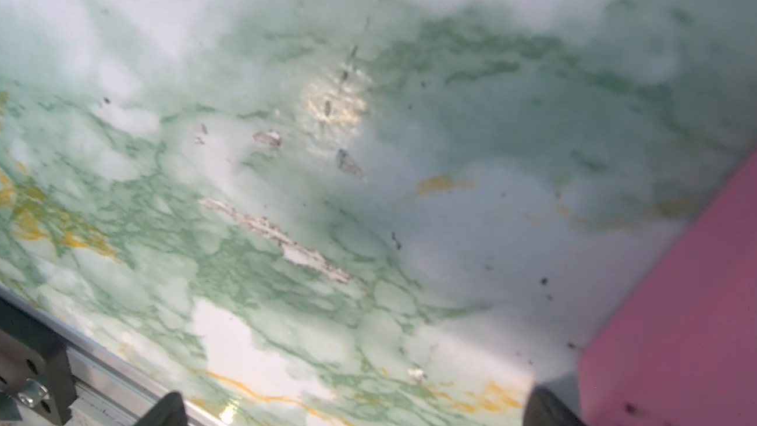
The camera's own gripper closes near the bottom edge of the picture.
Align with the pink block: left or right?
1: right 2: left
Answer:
1
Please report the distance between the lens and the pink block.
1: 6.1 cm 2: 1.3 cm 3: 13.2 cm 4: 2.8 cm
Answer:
1
